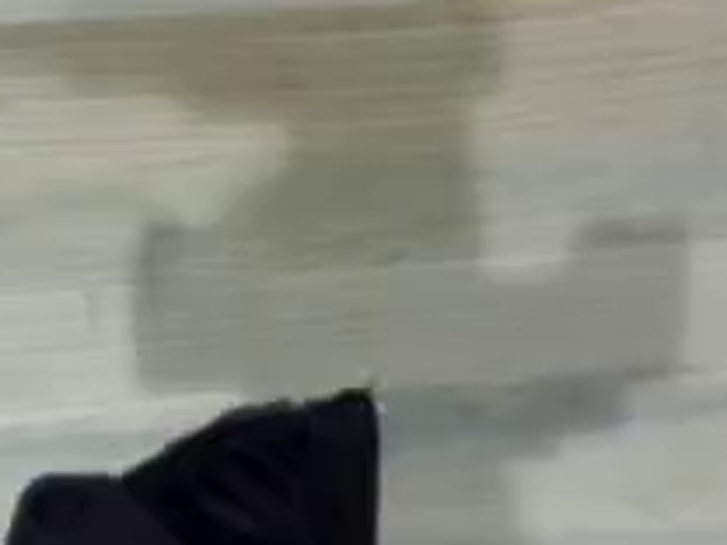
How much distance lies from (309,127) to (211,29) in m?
0.047

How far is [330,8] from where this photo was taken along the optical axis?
44.7 cm

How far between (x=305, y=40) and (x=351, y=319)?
10.0 cm

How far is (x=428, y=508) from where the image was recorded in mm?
470

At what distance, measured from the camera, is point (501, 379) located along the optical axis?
0.467 m

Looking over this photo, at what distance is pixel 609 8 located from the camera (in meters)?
0.456

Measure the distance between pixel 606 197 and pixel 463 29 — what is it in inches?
3.13

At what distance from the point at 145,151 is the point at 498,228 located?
128 millimetres

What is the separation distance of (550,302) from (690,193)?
0.065 metres

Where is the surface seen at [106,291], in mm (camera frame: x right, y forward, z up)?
(-90, 450, -7)

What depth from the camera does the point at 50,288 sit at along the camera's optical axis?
448 millimetres

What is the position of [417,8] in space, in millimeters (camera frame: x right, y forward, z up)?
(19, 449, 92)

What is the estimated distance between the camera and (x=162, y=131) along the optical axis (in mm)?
445

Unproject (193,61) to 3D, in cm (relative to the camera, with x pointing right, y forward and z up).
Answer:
(-5.8, 44.4, 7.3)

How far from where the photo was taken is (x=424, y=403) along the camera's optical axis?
465 millimetres

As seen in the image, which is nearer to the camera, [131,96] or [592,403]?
[131,96]

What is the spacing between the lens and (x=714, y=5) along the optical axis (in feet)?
1.507

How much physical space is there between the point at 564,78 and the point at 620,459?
0.468 ft

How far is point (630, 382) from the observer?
1.548 ft
